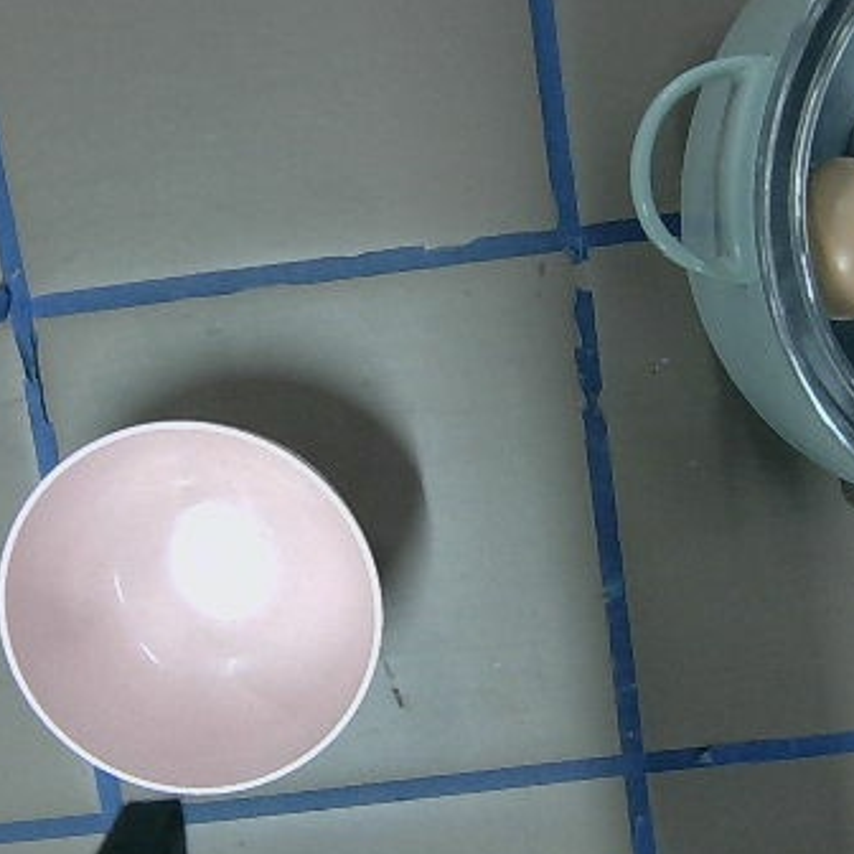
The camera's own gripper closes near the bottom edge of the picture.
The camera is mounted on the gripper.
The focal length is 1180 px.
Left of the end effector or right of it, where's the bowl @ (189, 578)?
Hmm, left.
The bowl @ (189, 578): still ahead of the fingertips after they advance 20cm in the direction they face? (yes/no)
Yes.
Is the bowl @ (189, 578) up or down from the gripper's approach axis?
Shift down.
